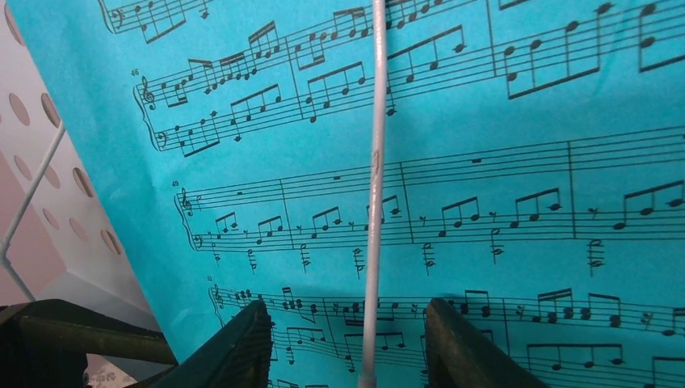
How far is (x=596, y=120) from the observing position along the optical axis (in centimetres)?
6.0

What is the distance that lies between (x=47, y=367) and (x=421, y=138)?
0.18 m

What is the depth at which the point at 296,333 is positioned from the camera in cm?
11.9

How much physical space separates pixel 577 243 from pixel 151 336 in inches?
6.41

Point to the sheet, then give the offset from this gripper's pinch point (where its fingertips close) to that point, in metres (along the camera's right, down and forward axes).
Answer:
[501,203], offset (0.031, -0.033, -0.022)

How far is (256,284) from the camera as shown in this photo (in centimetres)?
12.0

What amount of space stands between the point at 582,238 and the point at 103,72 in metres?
0.15

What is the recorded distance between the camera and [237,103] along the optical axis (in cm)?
9.6

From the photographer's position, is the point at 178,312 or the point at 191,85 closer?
the point at 191,85

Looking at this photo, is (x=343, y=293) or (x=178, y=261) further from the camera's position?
(x=178, y=261)

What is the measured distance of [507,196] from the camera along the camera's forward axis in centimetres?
7.2

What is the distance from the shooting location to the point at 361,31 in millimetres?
74

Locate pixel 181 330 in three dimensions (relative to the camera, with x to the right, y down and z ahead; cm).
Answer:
(-6.9, 5.6, 14.5)

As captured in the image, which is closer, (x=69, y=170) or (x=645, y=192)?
(x=645, y=192)

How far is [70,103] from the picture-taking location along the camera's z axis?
126 millimetres

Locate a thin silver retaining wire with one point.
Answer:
(376, 203)

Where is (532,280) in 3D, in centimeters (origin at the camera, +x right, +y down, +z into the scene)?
(4.1, 1.8, 7.6)

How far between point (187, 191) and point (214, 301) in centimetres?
4.5

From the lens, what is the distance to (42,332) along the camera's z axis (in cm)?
14.1
